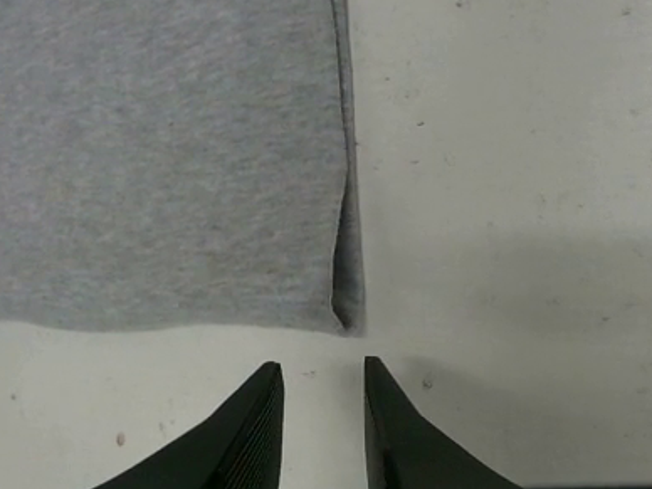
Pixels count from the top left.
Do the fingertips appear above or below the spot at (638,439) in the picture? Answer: above
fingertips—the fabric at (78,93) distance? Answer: 0.148 m
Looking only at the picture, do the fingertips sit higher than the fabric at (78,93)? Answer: no
